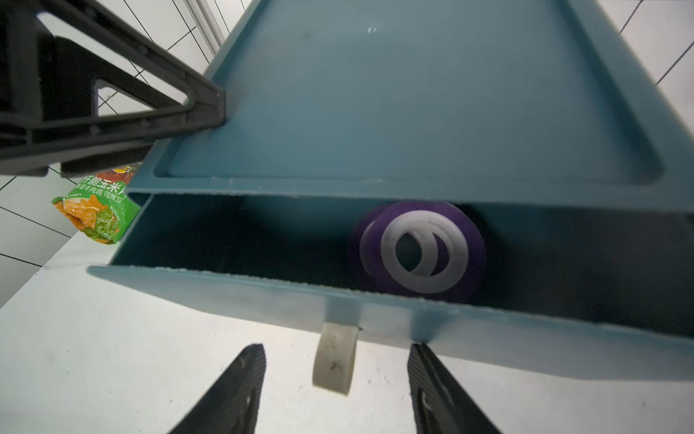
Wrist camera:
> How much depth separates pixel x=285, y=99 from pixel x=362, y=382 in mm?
129
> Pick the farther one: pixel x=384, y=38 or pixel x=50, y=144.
pixel x=384, y=38
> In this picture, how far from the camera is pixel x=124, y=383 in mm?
276
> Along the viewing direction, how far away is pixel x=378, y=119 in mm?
99
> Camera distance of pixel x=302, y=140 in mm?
99
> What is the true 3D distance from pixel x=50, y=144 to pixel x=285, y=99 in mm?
82
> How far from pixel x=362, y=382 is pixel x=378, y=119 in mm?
236
